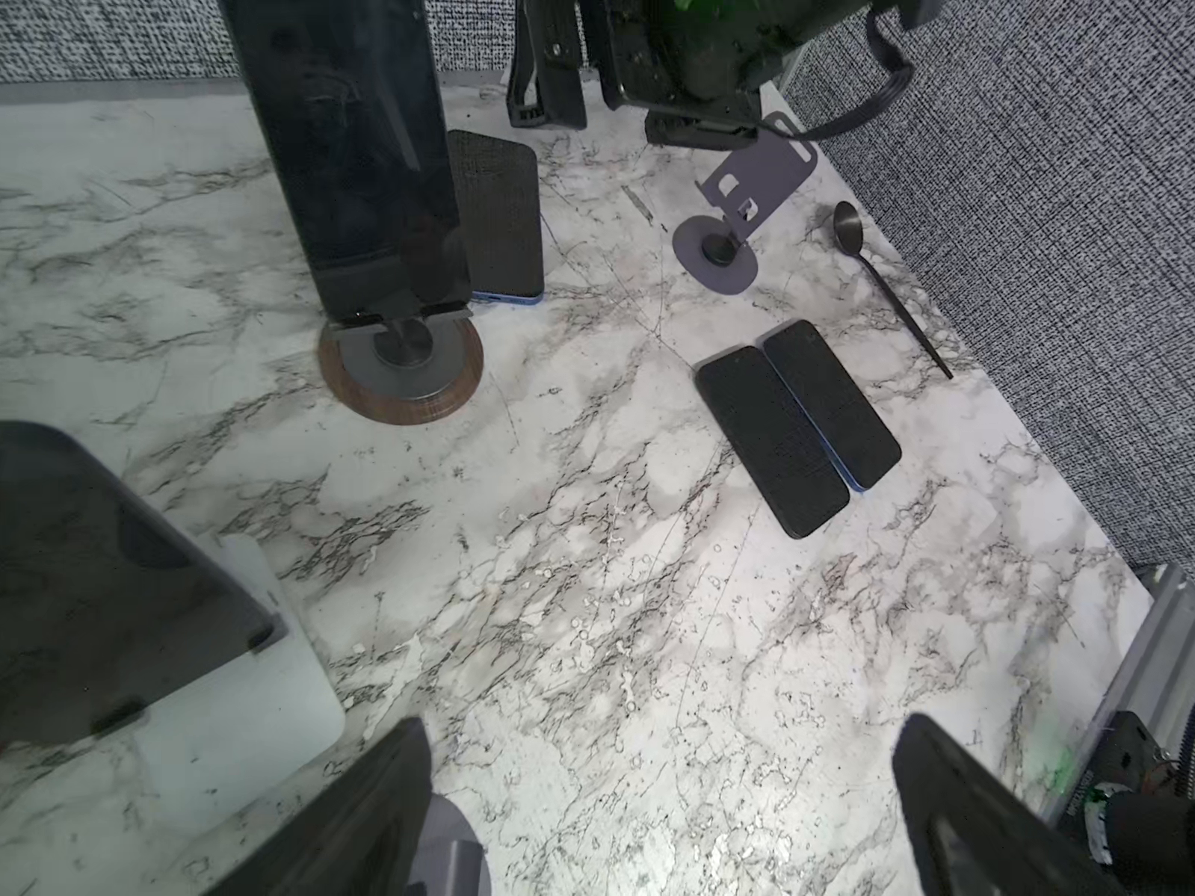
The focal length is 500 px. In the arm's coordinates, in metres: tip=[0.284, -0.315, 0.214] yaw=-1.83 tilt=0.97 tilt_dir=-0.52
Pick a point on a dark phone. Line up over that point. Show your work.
Dark phone: at (761, 418)
Going straight down, the gripper lands at: (518, 735)
Offset right in the image ≈ 0.163 m
Offset up in the image ≈ 0.209 m
Image right, in the arm's axes = (cos(yaw), sin(yaw)) = (cos(-1.83), sin(-1.83)) = (-0.256, -0.967)
Image up, in the arm's axes = (-sin(yaw), cos(yaw)) = (0.967, -0.256)
Move = offset right × image right + offset up × image up = 0.163 × (-0.256, -0.967) + 0.209 × (0.967, -0.256) = (0.160, -0.211) m
Target = tip + move = (0.284, -0.315) + (0.160, -0.211) = (0.444, -0.526) m
Distance to move = √(0.160² + (-0.211)²) = 0.265 m
Lined up before the move (within 0.02 m)? 0.265 ≥ 0.02, so no
